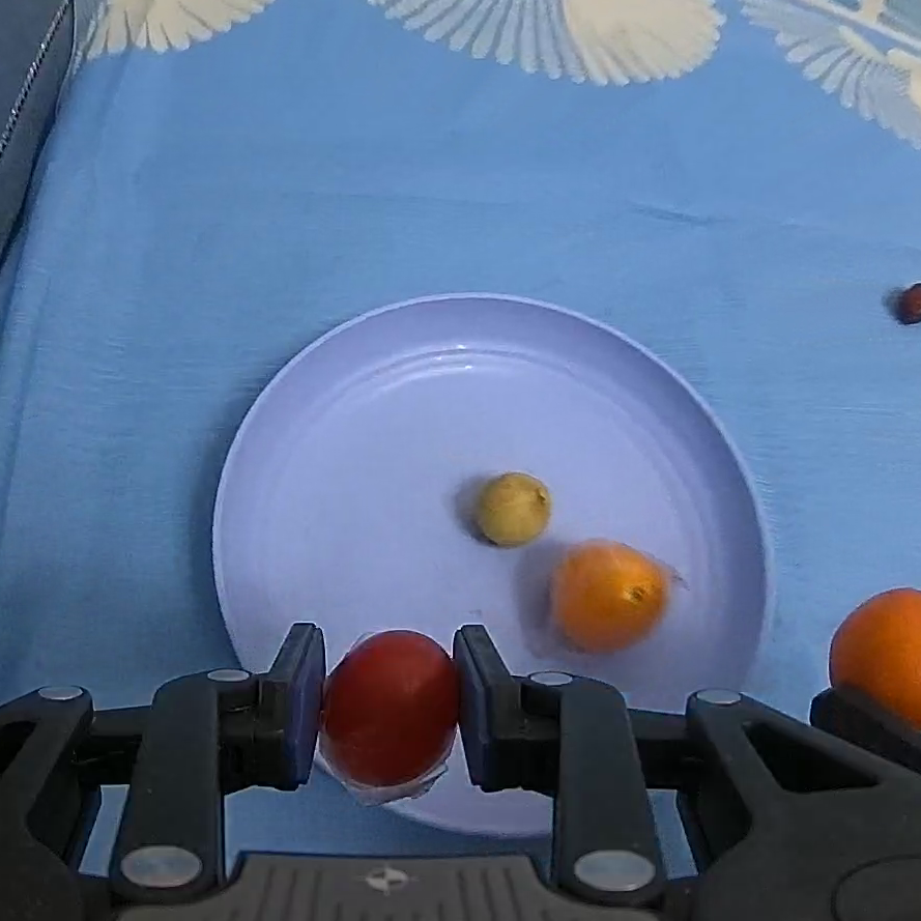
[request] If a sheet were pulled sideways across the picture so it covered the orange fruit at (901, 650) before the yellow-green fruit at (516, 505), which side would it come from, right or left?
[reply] right
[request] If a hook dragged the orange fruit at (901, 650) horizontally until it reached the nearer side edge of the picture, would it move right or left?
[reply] right
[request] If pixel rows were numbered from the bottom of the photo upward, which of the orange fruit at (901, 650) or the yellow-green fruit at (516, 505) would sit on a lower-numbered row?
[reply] the orange fruit
